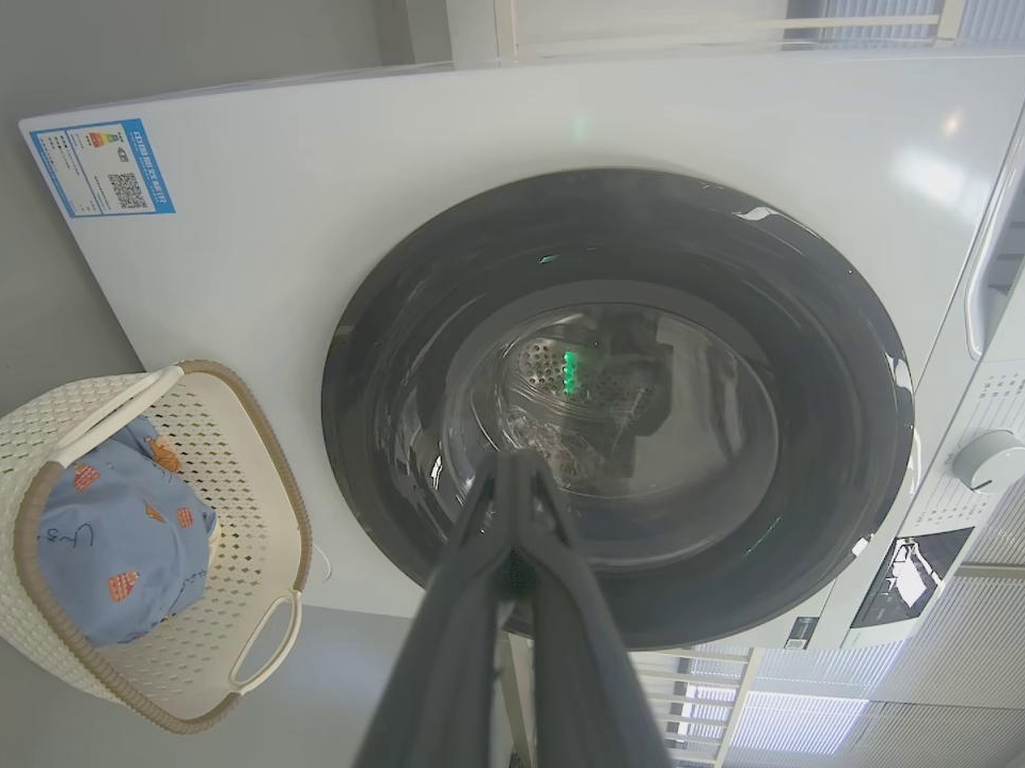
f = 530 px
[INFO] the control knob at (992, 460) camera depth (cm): 38.7
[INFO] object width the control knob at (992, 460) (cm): 4.9
